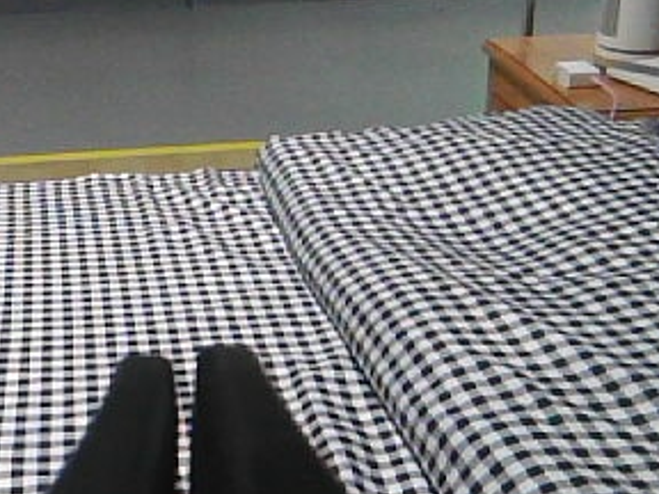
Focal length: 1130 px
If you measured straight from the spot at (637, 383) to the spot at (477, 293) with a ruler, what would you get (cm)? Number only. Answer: 18.2
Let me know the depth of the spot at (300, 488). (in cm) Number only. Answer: 9.0
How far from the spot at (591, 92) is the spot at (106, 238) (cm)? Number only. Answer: 88.0
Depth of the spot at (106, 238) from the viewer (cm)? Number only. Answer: 129.4
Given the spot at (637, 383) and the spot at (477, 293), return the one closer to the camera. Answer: spot at (637, 383)
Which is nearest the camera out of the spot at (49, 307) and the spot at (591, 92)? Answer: spot at (49, 307)
